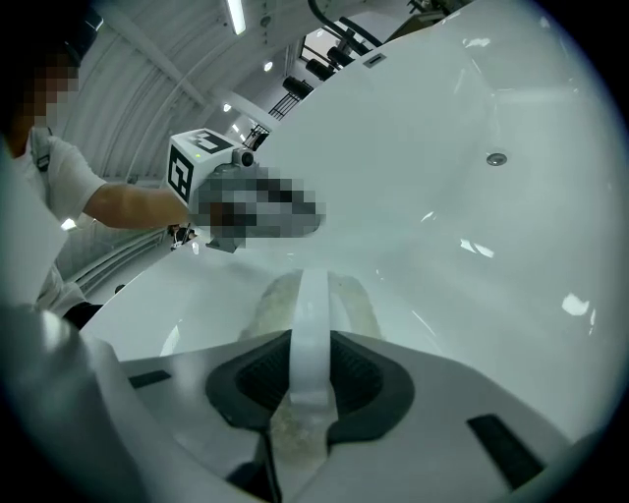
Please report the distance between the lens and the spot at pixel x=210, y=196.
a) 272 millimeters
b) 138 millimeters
b) 138 millimeters
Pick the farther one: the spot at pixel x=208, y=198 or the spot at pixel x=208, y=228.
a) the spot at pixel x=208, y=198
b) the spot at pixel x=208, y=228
b) the spot at pixel x=208, y=228
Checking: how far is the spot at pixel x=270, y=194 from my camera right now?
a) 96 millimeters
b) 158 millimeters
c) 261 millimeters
b) 158 millimeters
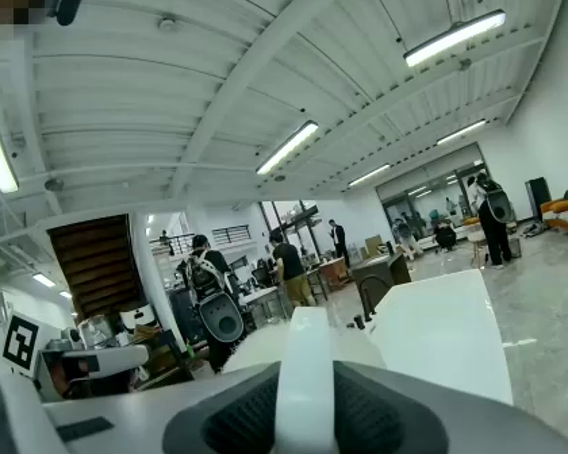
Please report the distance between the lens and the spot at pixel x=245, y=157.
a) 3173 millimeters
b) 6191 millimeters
a) 3173 millimeters
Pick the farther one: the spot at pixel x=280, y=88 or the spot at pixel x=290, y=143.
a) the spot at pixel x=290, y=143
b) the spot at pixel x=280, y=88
a) the spot at pixel x=290, y=143
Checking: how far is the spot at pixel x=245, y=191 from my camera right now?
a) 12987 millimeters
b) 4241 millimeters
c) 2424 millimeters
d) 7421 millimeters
b) 4241 millimeters
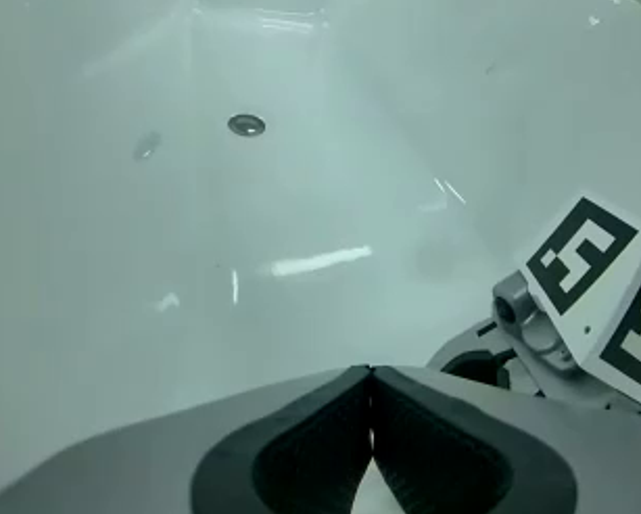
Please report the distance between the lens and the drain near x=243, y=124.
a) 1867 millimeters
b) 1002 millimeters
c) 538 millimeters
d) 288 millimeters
c) 538 millimeters
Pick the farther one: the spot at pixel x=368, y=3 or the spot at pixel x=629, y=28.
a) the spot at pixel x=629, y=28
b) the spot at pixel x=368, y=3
b) the spot at pixel x=368, y=3
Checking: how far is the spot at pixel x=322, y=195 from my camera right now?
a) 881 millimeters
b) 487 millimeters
b) 487 millimeters
